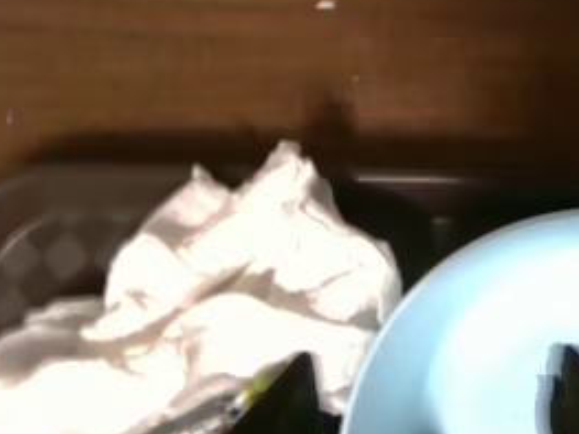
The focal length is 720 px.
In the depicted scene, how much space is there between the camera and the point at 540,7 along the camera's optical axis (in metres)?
0.204

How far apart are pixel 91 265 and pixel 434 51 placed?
0.126 m

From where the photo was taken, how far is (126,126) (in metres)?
0.244

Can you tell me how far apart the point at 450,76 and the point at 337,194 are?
50mm

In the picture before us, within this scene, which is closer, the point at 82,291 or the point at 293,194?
the point at 293,194

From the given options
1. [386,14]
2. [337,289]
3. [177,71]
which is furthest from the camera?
[177,71]

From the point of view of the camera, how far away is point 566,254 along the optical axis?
169 mm

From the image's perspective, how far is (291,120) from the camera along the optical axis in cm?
22.7

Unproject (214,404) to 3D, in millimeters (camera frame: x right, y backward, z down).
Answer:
(-18, -198, 48)

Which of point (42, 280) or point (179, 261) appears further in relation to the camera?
point (42, 280)

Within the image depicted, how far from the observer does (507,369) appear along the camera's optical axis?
18.7 cm

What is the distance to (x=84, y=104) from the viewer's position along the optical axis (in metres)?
0.250

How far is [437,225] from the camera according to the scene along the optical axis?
8.25 inches

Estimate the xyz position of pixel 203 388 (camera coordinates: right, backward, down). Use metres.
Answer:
(-0.021, -0.198, 0.044)

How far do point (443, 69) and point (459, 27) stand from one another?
1.4 centimetres

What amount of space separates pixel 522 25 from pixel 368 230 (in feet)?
0.256

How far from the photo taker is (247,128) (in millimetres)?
231

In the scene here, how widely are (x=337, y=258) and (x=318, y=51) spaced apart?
7.5 centimetres

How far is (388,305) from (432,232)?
3.5 cm

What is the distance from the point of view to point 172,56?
0.791 ft

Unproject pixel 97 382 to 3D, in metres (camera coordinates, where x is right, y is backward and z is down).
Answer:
(-0.048, -0.202, 0.042)

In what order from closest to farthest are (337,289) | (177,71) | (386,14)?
(337,289)
(386,14)
(177,71)
